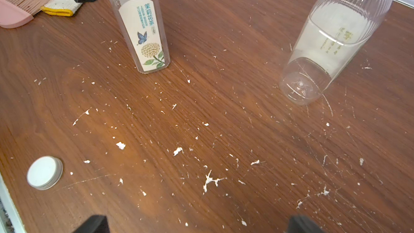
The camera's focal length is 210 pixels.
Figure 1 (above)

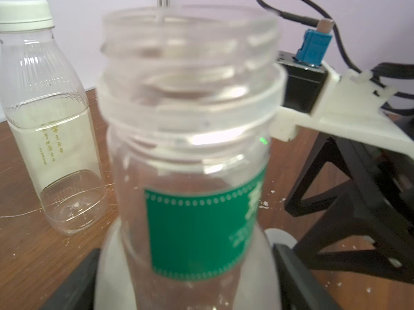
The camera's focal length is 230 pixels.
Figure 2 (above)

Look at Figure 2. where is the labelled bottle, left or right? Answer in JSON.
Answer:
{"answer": "left"}
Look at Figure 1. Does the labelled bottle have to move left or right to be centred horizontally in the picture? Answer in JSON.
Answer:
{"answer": "left"}
